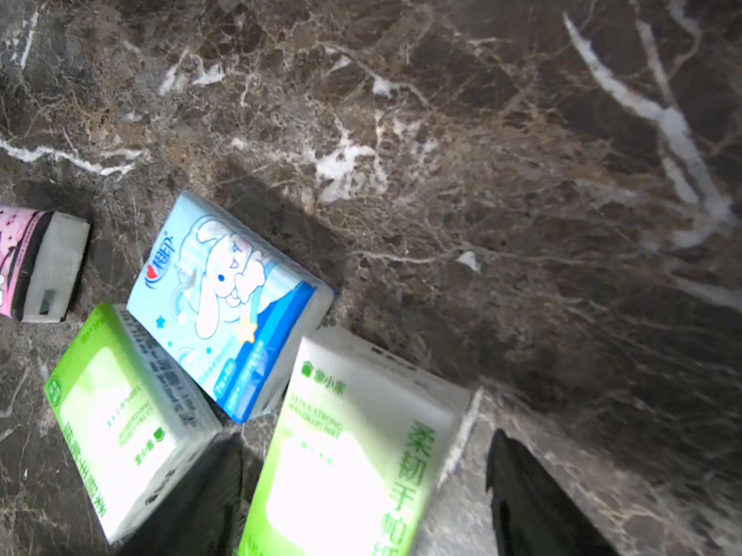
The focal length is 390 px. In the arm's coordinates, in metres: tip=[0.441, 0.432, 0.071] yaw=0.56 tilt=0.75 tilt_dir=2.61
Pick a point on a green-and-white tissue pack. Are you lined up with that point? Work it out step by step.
Green-and-white tissue pack: at (347, 475)
Spot straight below the gripper: (393, 429)
Error right in the image ≈ -0.014 m
Error up in the image ≈ -0.013 m
Image right, in the arm's axes = (cos(yaw), sin(yaw)) = (cos(0.56), sin(0.56)) = (0.847, 0.531)
Image up, in the arm's axes = (-sin(yaw), cos(yaw)) = (-0.531, 0.847)
Move = error right * image right + error up * image up = -0.014 * (0.847, 0.531) + (-0.013) * (-0.531, 0.847) = (-0.005, -0.018) m
Goal = tip + move = (0.441, 0.432) + (-0.005, -0.018) = (0.436, 0.414) m
Length of the move = sqrt((-0.005)^2 + (-0.018)^2) = 0.019 m
Lined up (within 0.02 m)? 0.019 < 0.02, so yes
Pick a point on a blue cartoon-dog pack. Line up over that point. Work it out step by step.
Blue cartoon-dog pack: at (224, 294)
Spot straight below the gripper: (393, 429)
Error right in the image ≈ -0.065 m
Error up in the image ≈ 0.037 m
Image right, in the arm's axes = (cos(yaw), sin(yaw)) = (cos(0.56), sin(0.56)) = (0.847, 0.531)
Image up, in the arm's axes = (-sin(yaw), cos(yaw)) = (-0.531, 0.847)
Move = error right * image right + error up * image up = -0.065 * (0.847, 0.531) + 0.037 * (-0.531, 0.847) = (-0.075, -0.003) m
Goal = tip + move = (0.441, 0.432) + (-0.075, -0.003) = (0.366, 0.429) m
Length of the move = sqrt((-0.075)^2 + (-0.003)^2) = 0.075 m
Lined up before moving (within 0.02 m)? 0.075 >= 0.02, so no
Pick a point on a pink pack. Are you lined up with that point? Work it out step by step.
Pink pack: at (11, 262)
Spot straight below the gripper: (393, 429)
Error right in the image ≈ -0.202 m
Error up in the image ≈ 0.053 m
Image right, in the arm's axes = (cos(yaw), sin(yaw)) = (cos(0.56), sin(0.56)) = (0.847, 0.531)
Image up, in the arm's axes = (-sin(yaw), cos(yaw)) = (-0.531, 0.847)
Move = error right * image right + error up * image up = -0.202 * (0.847, 0.531) + 0.053 * (-0.531, 0.847) = (-0.199, -0.062) m
Goal = tip + move = (0.441, 0.432) + (-0.199, -0.062) = (0.242, 0.370) m
Length of the move = sqrt((-0.199)^2 + (-0.062)^2) = 0.208 m
Lined up (within 0.02 m)? 0.208 >= 0.02, so no
